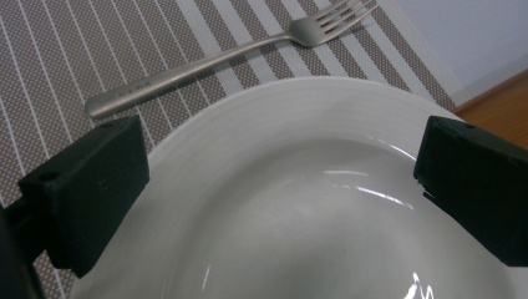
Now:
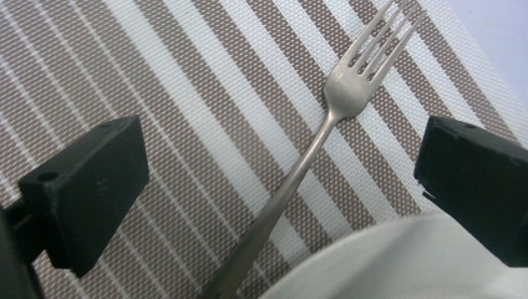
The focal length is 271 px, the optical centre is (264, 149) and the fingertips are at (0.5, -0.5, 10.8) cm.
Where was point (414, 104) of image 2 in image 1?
[363, 55]
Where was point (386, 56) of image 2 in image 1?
[345, 23]
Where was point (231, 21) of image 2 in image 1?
out of view
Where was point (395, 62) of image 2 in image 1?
[351, 28]
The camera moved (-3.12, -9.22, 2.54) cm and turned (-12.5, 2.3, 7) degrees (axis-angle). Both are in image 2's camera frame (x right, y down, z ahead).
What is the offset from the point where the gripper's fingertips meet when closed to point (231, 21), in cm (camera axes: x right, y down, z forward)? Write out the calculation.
Same point in image 1: out of view, so can't triangulate
Depth ≈ 12.7 cm
Right of the camera = (x - centre x) · depth / focal length = (231 - 264) · 12.7 / 271 = -1.5 cm
Down from the camera = (y - centre y) · depth / focal length = (21 - 149) · 12.7 / 271 = -6.0 cm
Offset = (right, down, depth) - fingertips = (-1.5, -6.0, 12.7) - (0.5, -0.5, 10.8) = (-2.0, -5.5, 1.9) cm
Between the fingers? no
